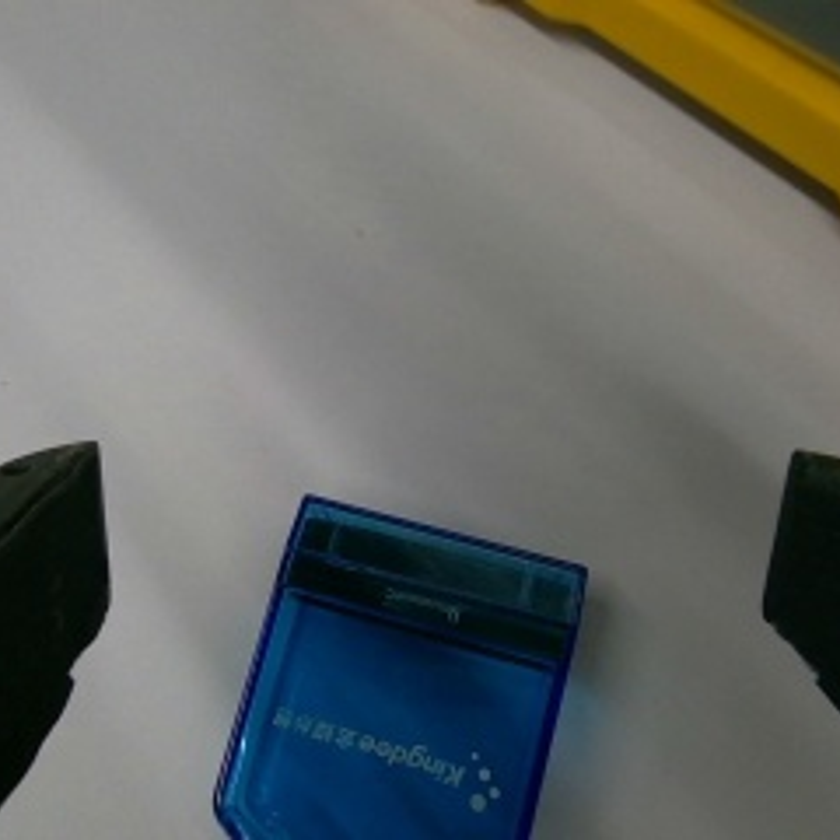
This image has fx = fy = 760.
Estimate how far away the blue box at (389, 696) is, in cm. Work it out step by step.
True size ≈ 4.8 cm
Endpoints: (254, 663), (550, 736)
Apparent size = √((550 − 254)² + (736 − 663)²) = 305 px
Distance from the camera = focal length × true size / apparent size = 760 × 4.8 / 305 = 12.0 cm
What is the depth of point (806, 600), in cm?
8.6
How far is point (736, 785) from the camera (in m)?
0.128
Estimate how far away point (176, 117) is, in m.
0.207
